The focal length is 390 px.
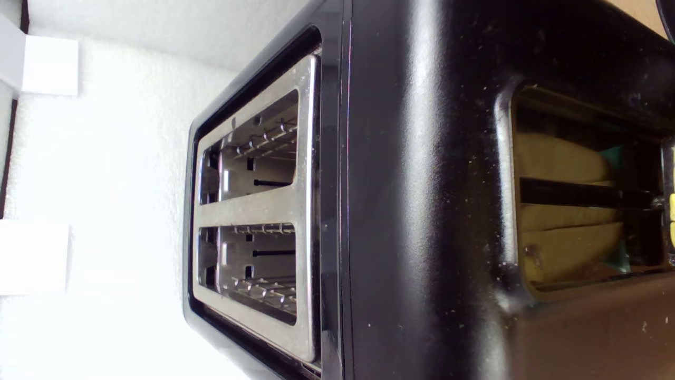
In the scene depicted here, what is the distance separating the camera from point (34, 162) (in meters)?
0.457

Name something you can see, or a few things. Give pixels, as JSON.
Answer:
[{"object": "teal knob", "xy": [613, 158]}, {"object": "toaster", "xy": [421, 211]}]

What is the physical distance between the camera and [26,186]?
0.451 m
